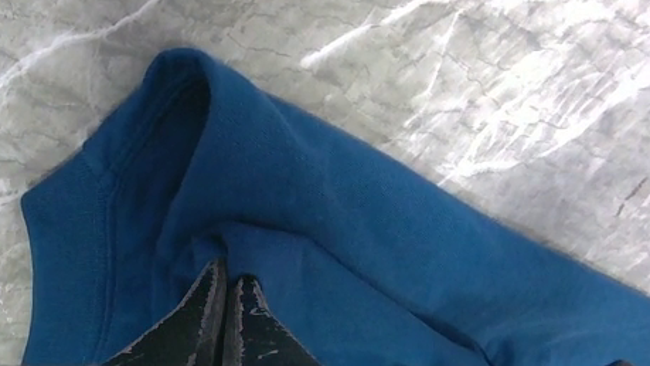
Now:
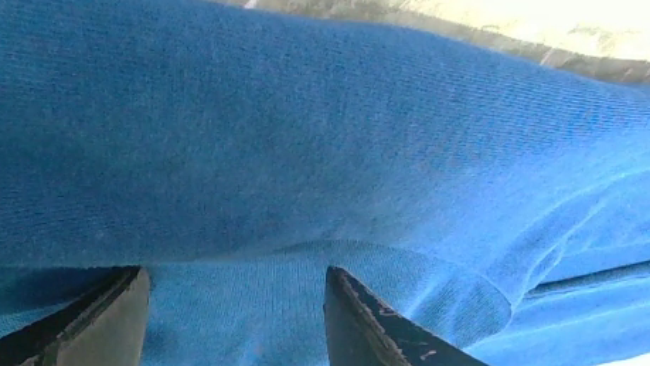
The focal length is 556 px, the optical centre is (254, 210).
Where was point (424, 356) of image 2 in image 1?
on the gripper
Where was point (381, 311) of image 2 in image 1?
on the gripper
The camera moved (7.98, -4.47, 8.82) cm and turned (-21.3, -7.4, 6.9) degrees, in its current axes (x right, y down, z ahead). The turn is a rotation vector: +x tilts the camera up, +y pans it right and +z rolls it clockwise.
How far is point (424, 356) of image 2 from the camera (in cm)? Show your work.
In image 1: it moves with the camera, so can't triangulate
Depth ≈ 8.6 cm
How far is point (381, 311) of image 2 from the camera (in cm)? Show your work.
In image 1: it moves with the camera, so can't triangulate
Depth ≈ 10.8 cm
